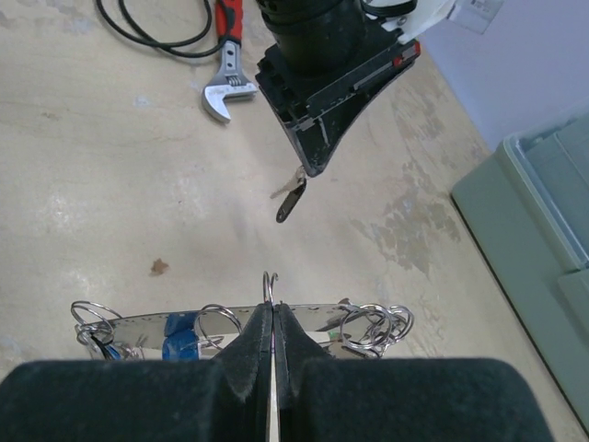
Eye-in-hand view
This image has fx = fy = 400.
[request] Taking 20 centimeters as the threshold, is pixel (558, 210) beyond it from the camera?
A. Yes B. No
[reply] A
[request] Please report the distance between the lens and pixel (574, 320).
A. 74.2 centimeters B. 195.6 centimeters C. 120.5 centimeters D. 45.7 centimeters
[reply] D
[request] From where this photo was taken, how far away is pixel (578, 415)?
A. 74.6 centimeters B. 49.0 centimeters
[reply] B
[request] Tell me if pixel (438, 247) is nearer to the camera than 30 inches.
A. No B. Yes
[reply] B
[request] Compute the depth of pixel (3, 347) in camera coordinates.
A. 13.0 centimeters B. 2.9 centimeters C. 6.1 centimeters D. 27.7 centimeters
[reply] D
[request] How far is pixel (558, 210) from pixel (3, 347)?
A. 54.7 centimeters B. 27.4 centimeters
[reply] A
